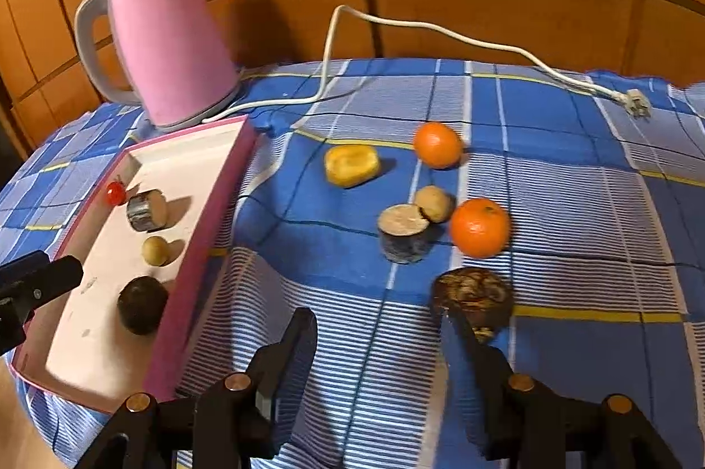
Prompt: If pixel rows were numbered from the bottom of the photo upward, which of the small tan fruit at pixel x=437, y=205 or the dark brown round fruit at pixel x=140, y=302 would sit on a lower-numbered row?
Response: The dark brown round fruit

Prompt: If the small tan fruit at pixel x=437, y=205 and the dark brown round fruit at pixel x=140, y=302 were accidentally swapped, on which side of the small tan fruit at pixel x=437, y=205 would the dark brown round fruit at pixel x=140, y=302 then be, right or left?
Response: Right

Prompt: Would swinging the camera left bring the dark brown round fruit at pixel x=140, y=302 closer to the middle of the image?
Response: Yes

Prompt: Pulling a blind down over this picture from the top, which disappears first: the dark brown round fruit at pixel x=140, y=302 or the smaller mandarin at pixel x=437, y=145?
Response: The smaller mandarin

